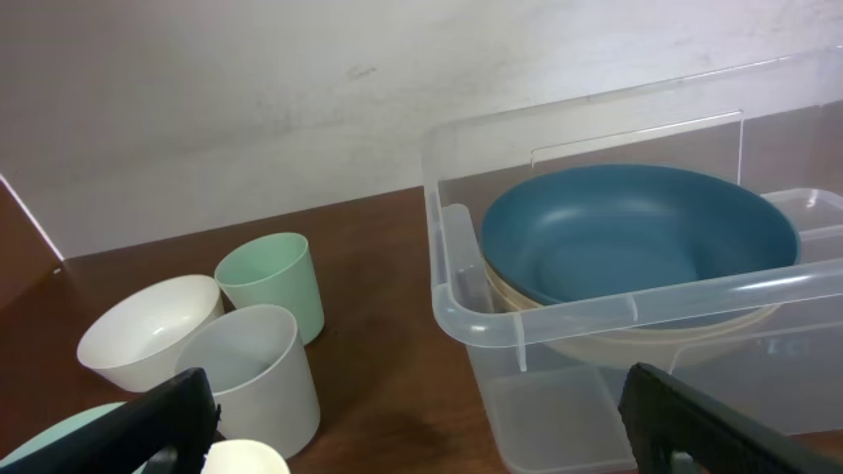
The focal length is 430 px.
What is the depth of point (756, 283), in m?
0.154
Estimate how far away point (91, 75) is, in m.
0.530
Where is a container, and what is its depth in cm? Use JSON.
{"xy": [742, 123], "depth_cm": 38.5}
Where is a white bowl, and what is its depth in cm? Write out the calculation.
Pixel: (133, 341)
Edges: (108, 380), (192, 275)
Size in pixels = √((192 - 108)² + (380 - 275)²) = 134 px
True size ≈ 11.5 cm
Depth = focal length · true size / size in pixels = 430 · 11.5 / 134 = 36.9 cm
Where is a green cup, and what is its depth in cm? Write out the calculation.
Pixel: (285, 281)
Edges: (232, 301), (316, 282)
Size in pixels = √((316 - 232)² + (301 - 282)²) = 86 px
True size ≈ 6.6 cm
Depth = focal length · true size / size in pixels = 430 · 6.6 / 86 = 33.0 cm
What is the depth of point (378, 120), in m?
0.576
